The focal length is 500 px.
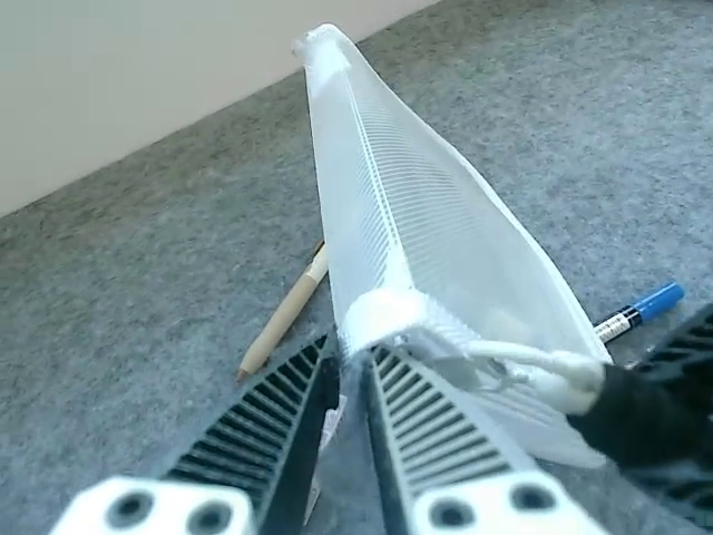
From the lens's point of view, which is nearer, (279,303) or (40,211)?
(279,303)

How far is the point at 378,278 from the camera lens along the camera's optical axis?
140mm

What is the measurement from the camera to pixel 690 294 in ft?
0.775

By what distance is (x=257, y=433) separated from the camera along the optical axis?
0.296ft

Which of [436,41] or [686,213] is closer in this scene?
[686,213]

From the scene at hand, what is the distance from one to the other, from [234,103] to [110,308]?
24.7cm

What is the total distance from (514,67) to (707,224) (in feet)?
0.705

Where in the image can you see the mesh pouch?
(423, 223)

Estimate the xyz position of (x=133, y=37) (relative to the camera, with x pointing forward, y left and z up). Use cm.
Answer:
(40.2, 17.5, 18.0)

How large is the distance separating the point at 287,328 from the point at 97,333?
0.119 meters

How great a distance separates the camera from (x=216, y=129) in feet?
1.466

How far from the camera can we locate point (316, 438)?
0.355ft

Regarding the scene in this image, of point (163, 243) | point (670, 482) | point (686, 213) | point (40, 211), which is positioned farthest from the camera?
point (40, 211)

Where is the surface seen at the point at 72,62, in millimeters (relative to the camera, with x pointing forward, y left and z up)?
(388, 216, 154)

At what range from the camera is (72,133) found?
41.4 cm

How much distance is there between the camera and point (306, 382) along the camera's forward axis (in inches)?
4.18

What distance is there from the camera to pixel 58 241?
1.229 feet

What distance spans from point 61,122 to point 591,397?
438 millimetres
